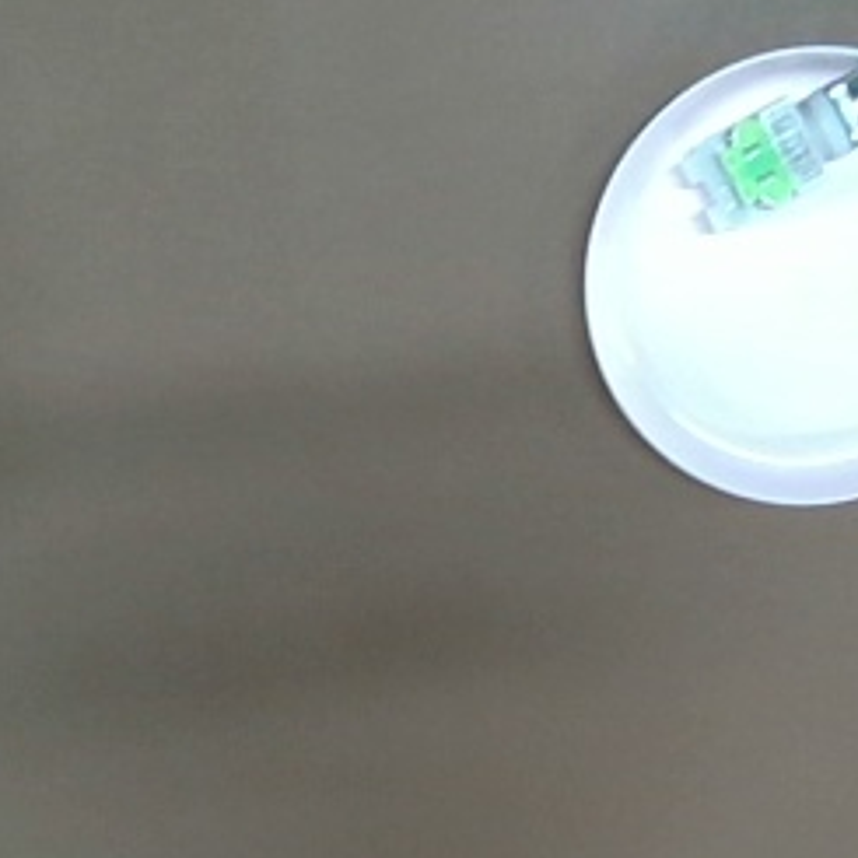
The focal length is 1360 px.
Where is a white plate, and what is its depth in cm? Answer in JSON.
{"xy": [814, 351], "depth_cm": 57.3}
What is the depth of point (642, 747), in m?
0.629
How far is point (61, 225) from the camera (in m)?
0.565
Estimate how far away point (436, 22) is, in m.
0.538
